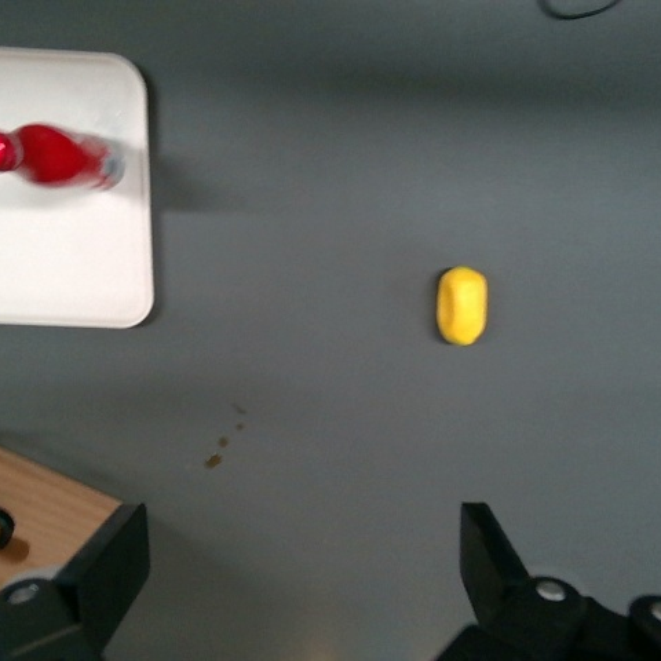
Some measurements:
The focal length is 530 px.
Tell me whether the bottle is left or right of the end effector.
Left

please estimate depth for the bottle
[cm]
40.2 centimeters

Is the bottle higher or lower than the gripper's aim point in the wrist camera, and by what distance? [cm]
Up: 15.5 centimeters

